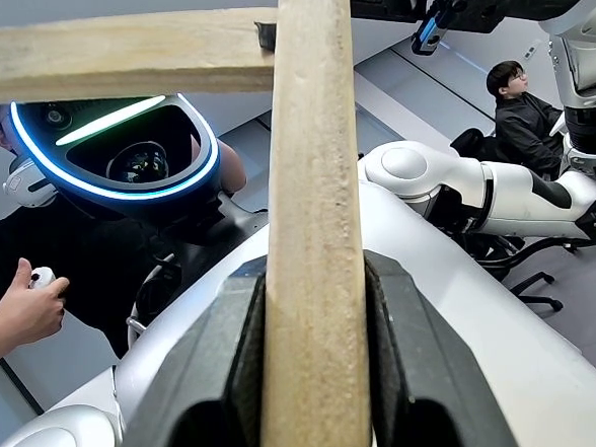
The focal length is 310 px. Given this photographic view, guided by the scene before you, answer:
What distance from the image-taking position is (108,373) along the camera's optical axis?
177mm

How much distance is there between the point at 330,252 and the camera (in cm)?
7.2

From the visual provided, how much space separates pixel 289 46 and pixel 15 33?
0.367 ft

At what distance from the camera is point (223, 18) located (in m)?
0.120

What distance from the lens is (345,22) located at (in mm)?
97

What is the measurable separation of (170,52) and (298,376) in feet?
0.384

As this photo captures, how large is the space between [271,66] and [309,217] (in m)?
0.064

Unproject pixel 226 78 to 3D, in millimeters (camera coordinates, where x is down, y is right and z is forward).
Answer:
(-52, -25, 115)

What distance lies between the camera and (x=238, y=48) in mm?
114

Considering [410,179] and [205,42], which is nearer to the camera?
[205,42]

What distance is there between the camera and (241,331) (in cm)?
6.0

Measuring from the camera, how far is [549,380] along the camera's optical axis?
15.8 centimetres

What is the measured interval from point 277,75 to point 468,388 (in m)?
0.091

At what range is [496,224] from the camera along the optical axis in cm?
30.6

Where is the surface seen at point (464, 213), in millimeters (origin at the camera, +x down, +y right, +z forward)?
(-10, 171, 309)

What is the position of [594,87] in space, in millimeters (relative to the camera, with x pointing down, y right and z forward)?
(-105, 228, 228)

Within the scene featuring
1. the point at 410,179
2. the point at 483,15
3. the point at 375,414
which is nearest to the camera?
the point at 375,414

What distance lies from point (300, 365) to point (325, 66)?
8.1 centimetres

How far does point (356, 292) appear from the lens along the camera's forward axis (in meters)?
0.069

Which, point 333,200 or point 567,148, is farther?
point 567,148

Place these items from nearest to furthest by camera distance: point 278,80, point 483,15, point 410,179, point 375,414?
point 375,414, point 278,80, point 483,15, point 410,179

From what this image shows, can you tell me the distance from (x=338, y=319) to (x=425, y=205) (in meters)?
0.264
